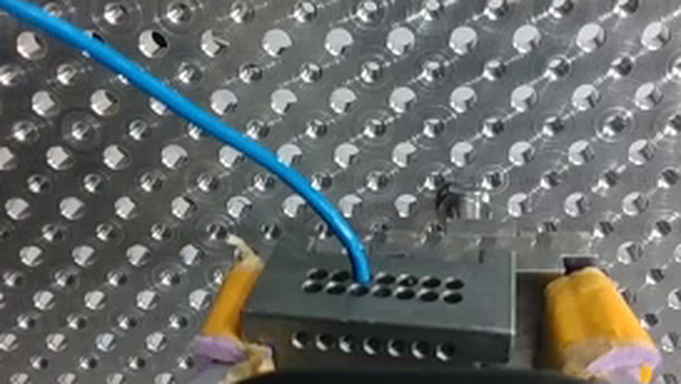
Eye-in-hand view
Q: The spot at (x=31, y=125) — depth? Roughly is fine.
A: 26 centimetres
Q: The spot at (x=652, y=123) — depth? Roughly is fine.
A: 23 centimetres
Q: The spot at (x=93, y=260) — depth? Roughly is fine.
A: 29 centimetres
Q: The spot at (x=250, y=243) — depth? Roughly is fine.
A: 27 centimetres
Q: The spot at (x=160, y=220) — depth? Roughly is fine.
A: 27 centimetres
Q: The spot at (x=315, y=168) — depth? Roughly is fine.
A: 26 centimetres
